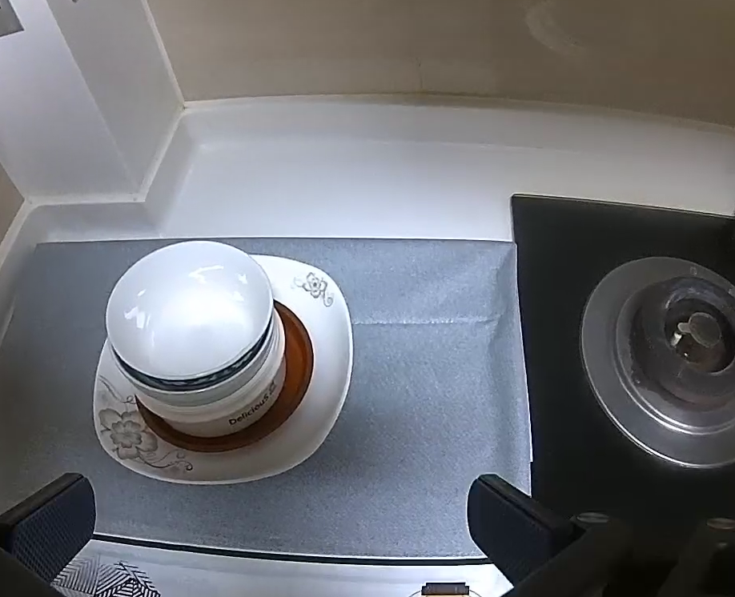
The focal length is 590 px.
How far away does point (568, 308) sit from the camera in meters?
0.508

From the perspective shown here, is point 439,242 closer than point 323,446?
No

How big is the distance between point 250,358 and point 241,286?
0.053m

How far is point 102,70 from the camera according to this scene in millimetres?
468

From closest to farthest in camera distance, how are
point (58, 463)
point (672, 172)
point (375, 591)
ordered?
point (375, 591) → point (58, 463) → point (672, 172)

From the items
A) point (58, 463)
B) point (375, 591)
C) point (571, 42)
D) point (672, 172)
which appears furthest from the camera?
point (672, 172)

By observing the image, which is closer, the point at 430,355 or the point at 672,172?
the point at 430,355

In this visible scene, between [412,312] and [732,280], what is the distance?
32.8 cm

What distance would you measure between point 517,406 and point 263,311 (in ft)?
0.697

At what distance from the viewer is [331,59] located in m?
0.578

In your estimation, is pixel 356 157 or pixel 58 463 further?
pixel 356 157

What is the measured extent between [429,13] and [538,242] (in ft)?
0.784

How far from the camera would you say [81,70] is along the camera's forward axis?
437 millimetres

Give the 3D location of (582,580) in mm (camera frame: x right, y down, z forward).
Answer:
(31, 38, 73)

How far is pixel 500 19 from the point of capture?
20.52 inches

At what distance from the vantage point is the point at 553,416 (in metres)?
0.452

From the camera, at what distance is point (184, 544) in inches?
15.96

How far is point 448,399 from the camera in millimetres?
465

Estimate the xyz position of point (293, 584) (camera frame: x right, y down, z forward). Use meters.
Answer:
(-0.048, 0.202, 0.388)

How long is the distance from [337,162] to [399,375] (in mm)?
264

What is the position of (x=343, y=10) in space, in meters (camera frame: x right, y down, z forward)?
(-0.016, -0.277, 0.531)

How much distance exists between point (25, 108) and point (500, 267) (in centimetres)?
45.8

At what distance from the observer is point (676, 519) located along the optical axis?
39.8 centimetres
